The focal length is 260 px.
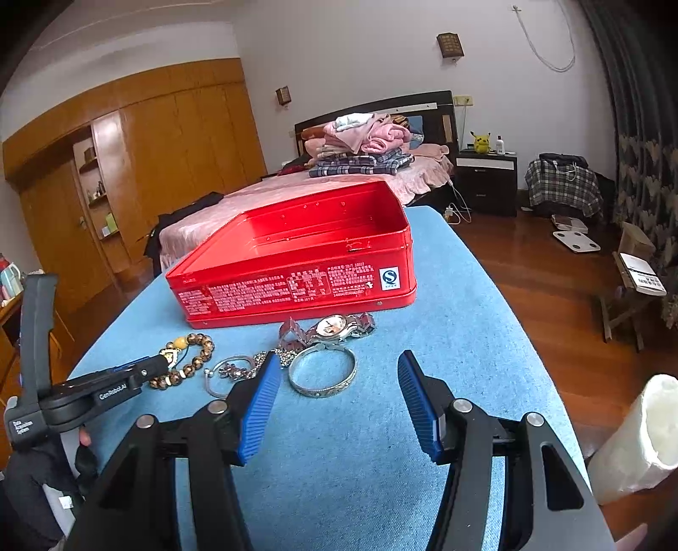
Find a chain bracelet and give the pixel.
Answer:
(233, 368)

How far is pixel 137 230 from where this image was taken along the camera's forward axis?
234.2cm

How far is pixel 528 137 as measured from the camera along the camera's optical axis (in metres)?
1.440

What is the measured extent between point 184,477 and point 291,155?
3630mm

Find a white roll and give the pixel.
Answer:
(636, 441)

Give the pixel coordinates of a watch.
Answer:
(335,328)

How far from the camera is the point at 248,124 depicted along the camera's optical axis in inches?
123.03

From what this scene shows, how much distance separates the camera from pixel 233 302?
23.1cm

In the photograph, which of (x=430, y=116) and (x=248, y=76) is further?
(x=248, y=76)

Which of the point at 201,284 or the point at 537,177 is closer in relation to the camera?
the point at 201,284

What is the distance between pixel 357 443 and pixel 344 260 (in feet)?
0.428

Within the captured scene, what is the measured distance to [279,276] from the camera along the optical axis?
8.34 inches

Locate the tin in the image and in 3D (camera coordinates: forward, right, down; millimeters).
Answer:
(297,262), at (204, -33, -21)

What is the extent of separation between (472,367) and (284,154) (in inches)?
146.36

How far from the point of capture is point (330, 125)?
131.8 centimetres

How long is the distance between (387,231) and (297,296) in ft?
0.608

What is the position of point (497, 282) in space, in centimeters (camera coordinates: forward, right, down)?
(102.6, 71.7, -3.0)

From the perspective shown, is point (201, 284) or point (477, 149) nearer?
point (201, 284)

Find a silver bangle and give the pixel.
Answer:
(322, 373)

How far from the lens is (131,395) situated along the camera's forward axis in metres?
0.123

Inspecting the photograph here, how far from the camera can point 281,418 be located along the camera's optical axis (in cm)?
15.0

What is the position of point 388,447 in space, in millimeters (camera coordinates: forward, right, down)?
(120, 26, 85)
